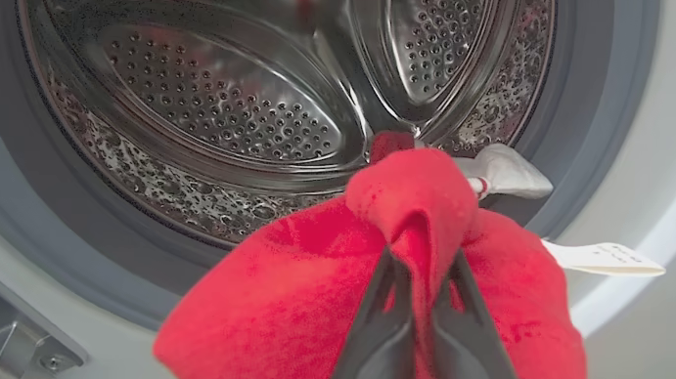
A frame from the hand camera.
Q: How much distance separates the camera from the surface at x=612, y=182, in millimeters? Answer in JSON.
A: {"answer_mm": 260}
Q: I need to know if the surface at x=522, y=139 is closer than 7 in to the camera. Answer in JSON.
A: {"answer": false}
